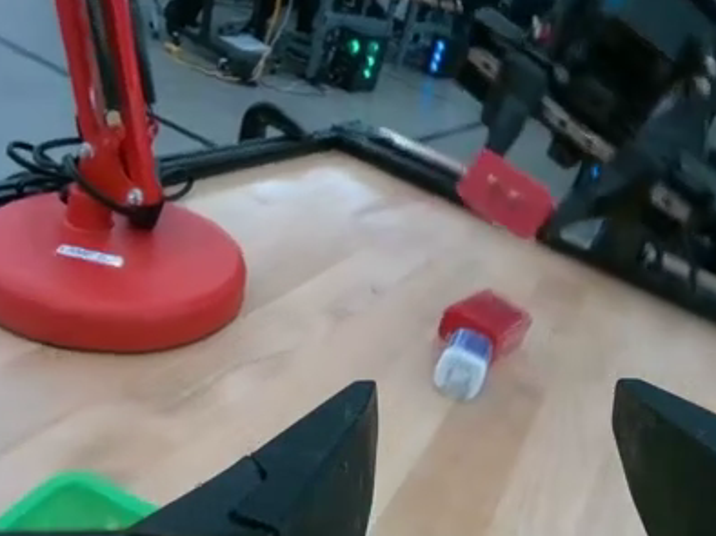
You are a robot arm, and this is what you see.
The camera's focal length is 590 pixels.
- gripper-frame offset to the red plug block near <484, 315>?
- Right: 20 millimeters, then down: 96 millimeters, then forward: 284 millimeters.
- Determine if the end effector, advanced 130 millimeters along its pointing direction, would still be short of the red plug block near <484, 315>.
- Yes.
